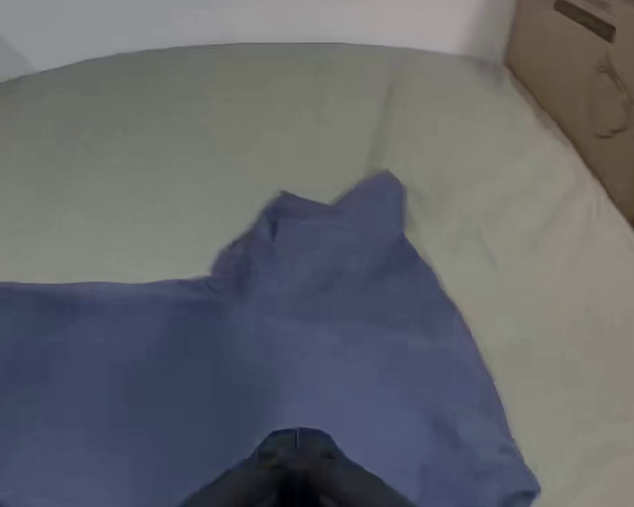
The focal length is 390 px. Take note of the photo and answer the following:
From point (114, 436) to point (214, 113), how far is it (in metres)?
0.477

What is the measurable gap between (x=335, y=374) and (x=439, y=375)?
0.262ft

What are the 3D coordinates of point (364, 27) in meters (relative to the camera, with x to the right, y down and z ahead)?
(0.115, -0.530, 0.817)

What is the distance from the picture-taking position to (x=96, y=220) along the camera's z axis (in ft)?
1.281

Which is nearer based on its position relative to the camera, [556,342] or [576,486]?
[576,486]

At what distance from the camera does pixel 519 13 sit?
0.727 metres

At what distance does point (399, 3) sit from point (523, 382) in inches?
33.01

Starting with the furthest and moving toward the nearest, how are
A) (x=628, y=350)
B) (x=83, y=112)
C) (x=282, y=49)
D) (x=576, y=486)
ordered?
(x=282, y=49), (x=83, y=112), (x=628, y=350), (x=576, y=486)

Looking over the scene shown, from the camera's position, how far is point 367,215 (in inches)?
15.48

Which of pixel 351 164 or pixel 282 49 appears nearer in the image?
pixel 351 164

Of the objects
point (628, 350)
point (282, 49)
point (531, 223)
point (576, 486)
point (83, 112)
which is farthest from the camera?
point (282, 49)

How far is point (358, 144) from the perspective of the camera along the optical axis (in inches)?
19.69

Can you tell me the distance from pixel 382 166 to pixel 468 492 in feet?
1.198

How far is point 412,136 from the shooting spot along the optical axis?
52.2cm

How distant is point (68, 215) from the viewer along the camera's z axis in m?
0.398

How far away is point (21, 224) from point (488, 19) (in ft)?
3.333

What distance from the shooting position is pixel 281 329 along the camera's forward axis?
30.1 centimetres

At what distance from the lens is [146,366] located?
0.278 metres

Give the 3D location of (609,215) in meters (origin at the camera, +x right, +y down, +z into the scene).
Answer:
(0.401, -0.056, 0.437)

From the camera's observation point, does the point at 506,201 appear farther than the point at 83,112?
No

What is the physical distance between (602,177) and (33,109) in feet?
3.446

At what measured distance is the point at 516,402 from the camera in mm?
265

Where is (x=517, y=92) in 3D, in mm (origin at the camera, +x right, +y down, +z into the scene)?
(416, -336, 700)
